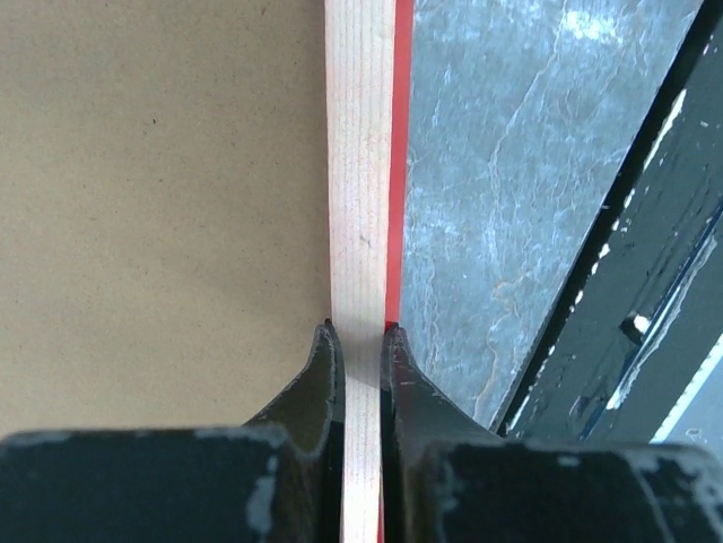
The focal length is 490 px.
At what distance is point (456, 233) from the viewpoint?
0.925 ft

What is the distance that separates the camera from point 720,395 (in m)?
0.35

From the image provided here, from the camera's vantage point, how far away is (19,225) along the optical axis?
250mm

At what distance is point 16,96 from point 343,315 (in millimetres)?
195

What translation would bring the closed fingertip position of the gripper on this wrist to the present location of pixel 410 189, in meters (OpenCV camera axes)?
(0.026, -0.064, 0.119)

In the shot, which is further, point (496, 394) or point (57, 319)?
point (496, 394)

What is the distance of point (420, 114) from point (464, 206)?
5.7 cm

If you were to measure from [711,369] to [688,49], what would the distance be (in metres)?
0.22

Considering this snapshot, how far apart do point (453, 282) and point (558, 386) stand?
0.12m

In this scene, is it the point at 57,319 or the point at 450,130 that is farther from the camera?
the point at 57,319

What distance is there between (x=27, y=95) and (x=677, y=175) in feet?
1.10

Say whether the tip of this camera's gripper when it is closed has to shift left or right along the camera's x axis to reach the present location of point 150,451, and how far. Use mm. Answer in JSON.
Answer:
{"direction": "left", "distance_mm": 16}

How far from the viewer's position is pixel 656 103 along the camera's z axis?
25.8 centimetres

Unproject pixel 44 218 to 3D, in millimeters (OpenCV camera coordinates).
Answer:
(-159, -26, 248)

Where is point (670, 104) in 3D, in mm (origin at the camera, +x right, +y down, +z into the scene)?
(167, -90, 258)

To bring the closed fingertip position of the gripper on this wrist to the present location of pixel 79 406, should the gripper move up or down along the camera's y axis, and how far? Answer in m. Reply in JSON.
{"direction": "down", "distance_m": 0.065}

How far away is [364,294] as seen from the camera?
0.13 meters

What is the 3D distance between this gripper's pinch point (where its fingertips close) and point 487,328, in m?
0.18

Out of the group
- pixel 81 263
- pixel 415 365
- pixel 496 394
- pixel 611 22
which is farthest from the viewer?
pixel 496 394

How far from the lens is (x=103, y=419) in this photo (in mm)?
309

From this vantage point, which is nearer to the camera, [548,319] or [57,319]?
[57,319]

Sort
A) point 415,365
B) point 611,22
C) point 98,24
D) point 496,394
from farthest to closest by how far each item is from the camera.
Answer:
1. point 496,394
2. point 611,22
3. point 98,24
4. point 415,365

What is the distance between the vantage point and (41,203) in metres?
0.24

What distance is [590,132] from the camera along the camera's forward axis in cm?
26.2

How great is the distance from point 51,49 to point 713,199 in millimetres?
354

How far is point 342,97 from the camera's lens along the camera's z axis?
0.11 meters

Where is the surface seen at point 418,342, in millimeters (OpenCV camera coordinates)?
(37, 45, 313)
